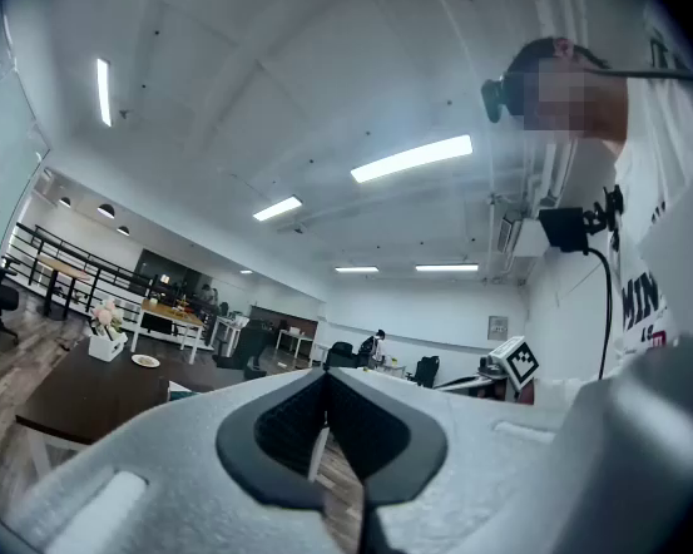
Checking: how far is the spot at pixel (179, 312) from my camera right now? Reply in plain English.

The camera is separated from the spot at pixel (179, 312) by 239.7 centimetres.

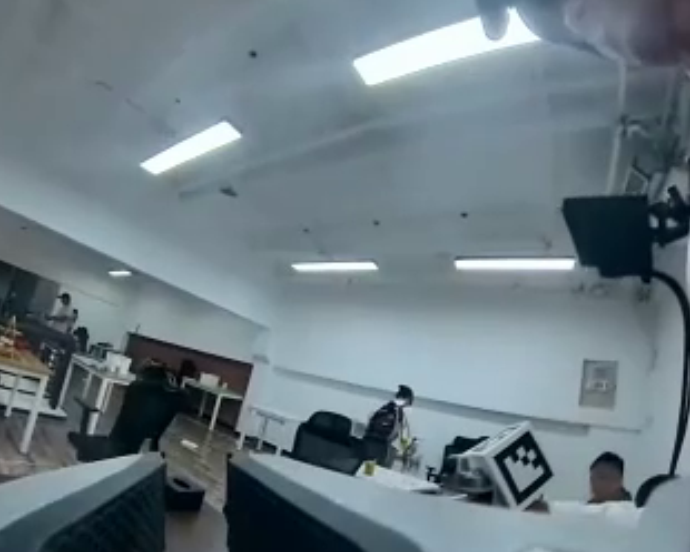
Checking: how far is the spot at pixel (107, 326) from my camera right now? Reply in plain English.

The camera is separated from the spot at pixel (107, 326) by 550.3 centimetres.

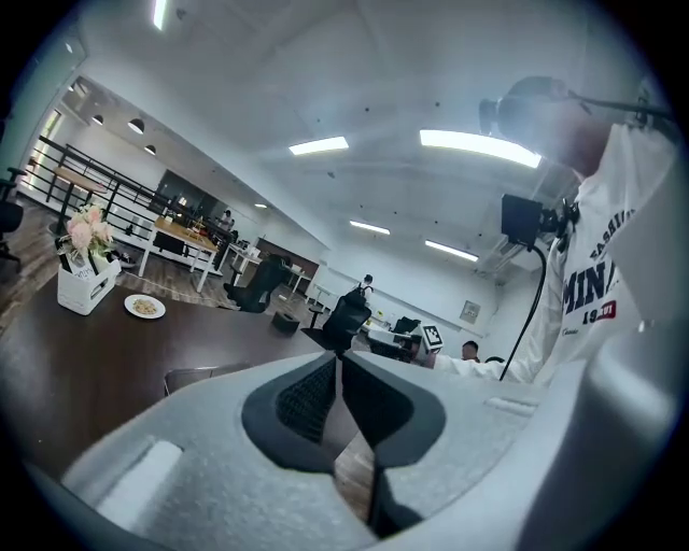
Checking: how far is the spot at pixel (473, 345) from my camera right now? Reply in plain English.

The camera is separated from the spot at pixel (473, 345) by 161.7 centimetres.

